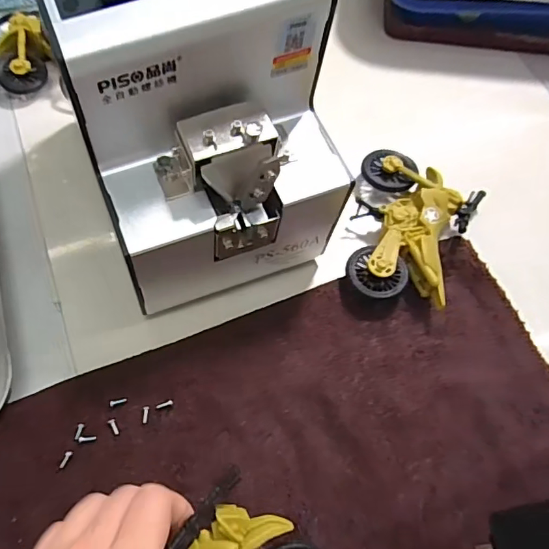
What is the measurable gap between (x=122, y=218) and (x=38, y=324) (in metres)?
0.106

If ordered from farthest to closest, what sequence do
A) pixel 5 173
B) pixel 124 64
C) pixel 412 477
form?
pixel 5 173, pixel 412 477, pixel 124 64

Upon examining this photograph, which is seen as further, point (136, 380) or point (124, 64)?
point (136, 380)

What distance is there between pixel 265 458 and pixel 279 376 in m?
0.049

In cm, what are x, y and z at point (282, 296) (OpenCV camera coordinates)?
(0.4, 1.6, 31.4)

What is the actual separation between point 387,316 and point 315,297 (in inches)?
1.83

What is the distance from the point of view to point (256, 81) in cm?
26.1

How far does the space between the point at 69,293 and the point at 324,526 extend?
0.696ft

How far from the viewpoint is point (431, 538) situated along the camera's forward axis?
0.834ft

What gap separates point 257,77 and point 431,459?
8.93 inches

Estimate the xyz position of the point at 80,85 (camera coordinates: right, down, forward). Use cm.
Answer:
(-8.5, -8.1, 20.8)

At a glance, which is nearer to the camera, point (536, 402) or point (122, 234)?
point (122, 234)

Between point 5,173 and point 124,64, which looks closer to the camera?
point 124,64

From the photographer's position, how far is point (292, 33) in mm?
240

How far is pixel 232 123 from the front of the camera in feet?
0.800

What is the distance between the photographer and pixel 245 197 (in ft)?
0.838

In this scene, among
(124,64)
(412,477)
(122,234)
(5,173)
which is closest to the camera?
(124,64)

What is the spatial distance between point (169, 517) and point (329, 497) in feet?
0.332

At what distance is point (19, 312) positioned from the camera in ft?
0.943

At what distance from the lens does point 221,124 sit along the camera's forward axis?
243mm

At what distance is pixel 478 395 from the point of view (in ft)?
0.970

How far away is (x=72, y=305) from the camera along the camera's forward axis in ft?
0.983

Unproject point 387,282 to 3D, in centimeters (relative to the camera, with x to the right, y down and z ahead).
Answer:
(6.8, 0.7, 31.2)
